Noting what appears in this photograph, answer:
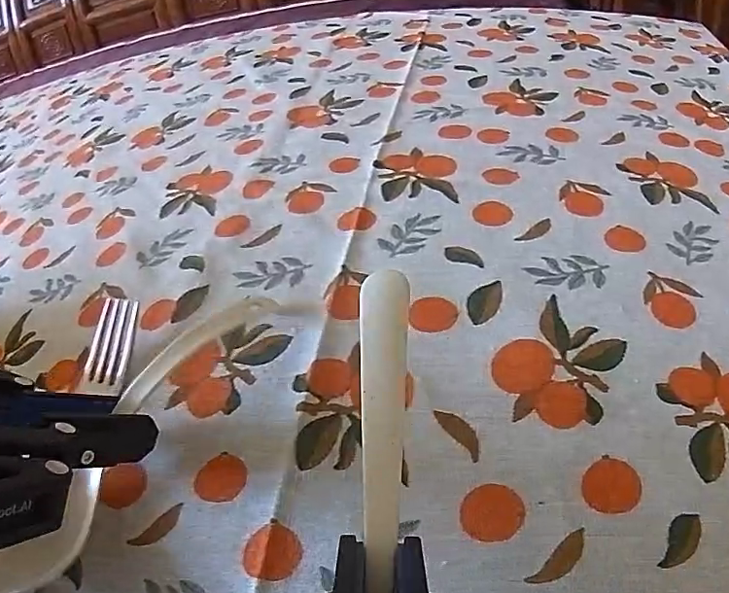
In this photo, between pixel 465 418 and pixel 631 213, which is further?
pixel 631 213

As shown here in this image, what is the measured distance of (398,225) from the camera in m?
0.30

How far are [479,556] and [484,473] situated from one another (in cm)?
3.0

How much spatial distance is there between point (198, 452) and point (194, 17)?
1.33 meters

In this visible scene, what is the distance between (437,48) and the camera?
0.50 m

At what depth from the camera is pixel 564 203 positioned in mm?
298

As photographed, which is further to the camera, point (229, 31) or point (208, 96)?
point (229, 31)

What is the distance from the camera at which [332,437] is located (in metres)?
0.21

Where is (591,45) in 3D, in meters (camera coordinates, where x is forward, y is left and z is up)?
(0.481, -0.198, 0.235)

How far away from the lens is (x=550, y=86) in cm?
41.4

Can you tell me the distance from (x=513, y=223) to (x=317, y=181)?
0.12m

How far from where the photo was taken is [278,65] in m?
0.53

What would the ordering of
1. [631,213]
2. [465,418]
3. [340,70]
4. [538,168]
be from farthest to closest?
[340,70] > [538,168] > [631,213] > [465,418]

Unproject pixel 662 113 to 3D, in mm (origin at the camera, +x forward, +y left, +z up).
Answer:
(370, -204, 137)

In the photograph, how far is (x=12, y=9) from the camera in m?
1.32

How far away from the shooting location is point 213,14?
126.3cm

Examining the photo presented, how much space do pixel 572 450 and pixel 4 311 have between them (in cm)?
31.9
